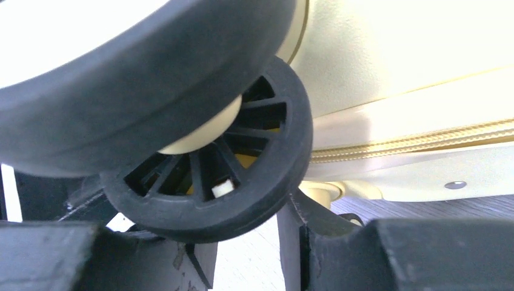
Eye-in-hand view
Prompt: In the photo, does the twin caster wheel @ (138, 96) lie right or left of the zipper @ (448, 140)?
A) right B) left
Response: B) left

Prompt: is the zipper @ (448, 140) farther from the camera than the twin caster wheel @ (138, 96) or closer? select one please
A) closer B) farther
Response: B) farther

